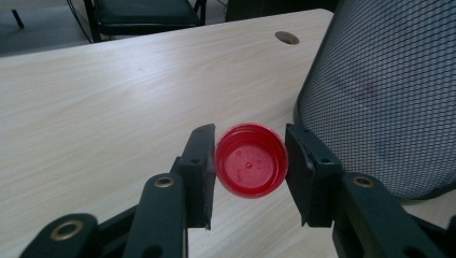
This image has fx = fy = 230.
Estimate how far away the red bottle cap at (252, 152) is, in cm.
8.7
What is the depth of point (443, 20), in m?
0.135
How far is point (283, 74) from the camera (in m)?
0.359
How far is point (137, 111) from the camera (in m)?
0.252
